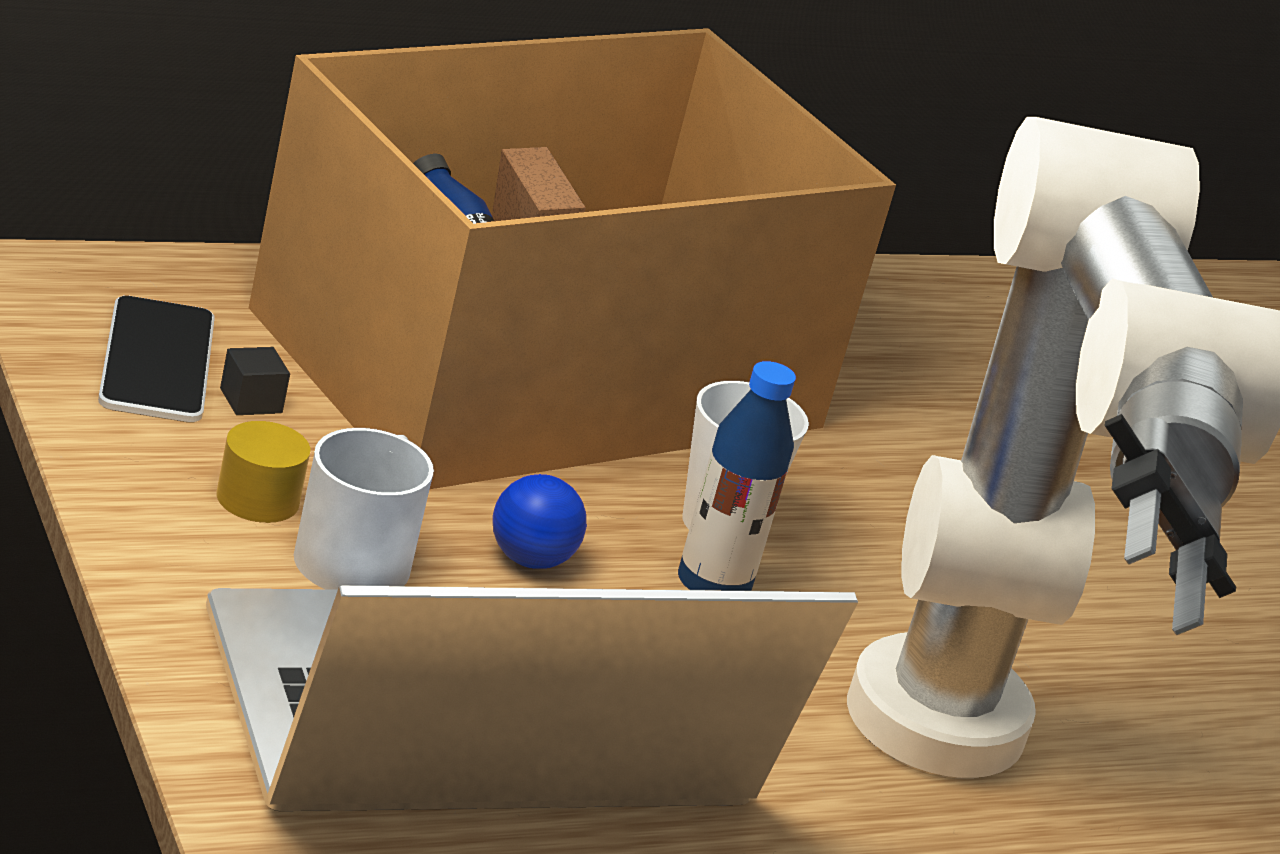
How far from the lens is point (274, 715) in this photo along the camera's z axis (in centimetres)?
202.4

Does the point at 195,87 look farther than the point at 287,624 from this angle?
Yes

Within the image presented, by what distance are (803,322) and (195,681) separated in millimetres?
611

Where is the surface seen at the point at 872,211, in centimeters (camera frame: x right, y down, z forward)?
(17.6, -16.3, 240.8)

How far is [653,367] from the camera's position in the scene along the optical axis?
2.370 m

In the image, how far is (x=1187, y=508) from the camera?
1.820m

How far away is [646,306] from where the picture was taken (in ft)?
7.644

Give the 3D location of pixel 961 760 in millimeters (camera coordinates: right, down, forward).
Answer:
(216, 224, 2141)

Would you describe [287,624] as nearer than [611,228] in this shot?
Yes

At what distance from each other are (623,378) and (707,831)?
436mm

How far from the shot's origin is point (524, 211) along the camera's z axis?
2421 mm

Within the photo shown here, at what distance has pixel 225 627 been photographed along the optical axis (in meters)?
2.092

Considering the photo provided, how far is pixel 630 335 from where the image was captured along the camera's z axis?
2.338 meters

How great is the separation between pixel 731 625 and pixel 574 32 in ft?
3.390

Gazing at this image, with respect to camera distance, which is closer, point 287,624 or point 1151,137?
point 287,624

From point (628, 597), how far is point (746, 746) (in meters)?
0.191

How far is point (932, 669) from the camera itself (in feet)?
7.031
